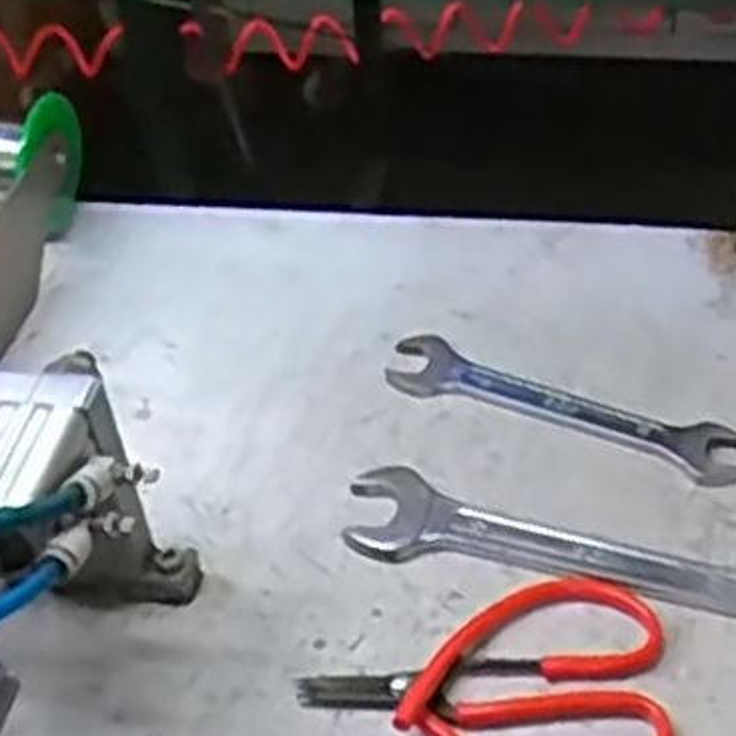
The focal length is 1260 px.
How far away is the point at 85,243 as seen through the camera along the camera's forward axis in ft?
2.29

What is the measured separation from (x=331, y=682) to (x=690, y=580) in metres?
0.14

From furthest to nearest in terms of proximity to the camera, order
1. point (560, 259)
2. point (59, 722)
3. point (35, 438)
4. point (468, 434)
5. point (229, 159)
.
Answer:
point (229, 159) → point (560, 259) → point (468, 434) → point (59, 722) → point (35, 438)

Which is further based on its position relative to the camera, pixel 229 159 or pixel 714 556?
pixel 229 159

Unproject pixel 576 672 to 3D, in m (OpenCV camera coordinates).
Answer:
(0.075, 0.109, 0.462)

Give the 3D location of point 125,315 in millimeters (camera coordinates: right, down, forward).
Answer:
(-120, -26, 628)

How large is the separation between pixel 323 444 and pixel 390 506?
5.2 centimetres

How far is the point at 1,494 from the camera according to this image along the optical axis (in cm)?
41.3

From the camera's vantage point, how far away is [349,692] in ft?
1.53

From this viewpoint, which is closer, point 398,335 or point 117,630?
point 117,630

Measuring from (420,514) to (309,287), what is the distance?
0.17 metres

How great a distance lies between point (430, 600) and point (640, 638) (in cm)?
8.1

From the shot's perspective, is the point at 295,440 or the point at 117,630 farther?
the point at 295,440

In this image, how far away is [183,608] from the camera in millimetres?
502

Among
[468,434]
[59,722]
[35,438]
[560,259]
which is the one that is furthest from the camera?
[560,259]

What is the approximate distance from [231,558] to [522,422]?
13.8 cm

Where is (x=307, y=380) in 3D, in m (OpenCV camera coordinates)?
(-0.028, 0.005, 0.595)

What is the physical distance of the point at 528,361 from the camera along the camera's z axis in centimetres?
58.5

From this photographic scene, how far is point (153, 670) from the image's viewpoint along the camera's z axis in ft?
1.59

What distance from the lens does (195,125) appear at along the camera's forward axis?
2095mm

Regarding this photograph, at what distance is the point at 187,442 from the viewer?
22.54 inches

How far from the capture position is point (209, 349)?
0.62 metres

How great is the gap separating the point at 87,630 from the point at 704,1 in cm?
42.5
